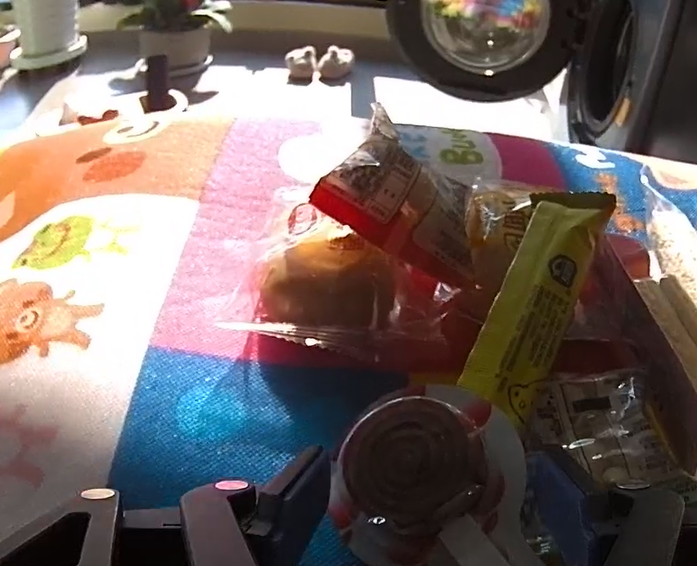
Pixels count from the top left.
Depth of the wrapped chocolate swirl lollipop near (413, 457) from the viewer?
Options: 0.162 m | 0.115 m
0.162 m
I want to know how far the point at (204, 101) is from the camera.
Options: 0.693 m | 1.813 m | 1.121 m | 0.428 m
1.813 m
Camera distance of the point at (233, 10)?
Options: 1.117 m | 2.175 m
2.175 m
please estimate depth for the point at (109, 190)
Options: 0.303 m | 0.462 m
0.303 m
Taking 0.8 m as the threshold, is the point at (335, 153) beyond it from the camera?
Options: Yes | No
No
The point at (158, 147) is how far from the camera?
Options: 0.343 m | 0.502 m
0.343 m
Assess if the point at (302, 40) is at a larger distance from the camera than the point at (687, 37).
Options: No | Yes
Yes
